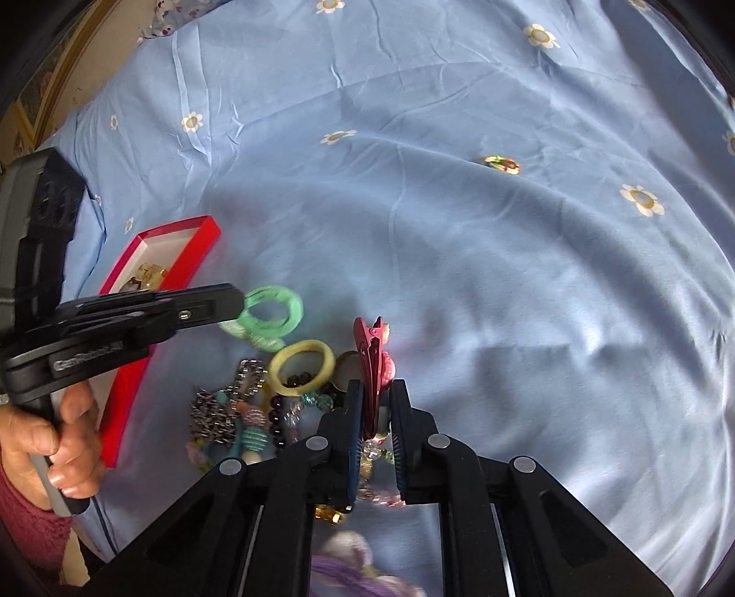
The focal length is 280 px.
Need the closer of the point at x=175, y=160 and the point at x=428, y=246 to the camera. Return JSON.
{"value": "point at x=428, y=246"}
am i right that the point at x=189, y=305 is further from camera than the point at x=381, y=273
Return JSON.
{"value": false}
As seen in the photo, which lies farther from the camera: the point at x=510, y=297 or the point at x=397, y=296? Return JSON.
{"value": "point at x=397, y=296"}
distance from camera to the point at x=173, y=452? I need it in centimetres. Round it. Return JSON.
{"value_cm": 14}
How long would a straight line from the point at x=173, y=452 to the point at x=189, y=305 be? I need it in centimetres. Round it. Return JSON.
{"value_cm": 10}
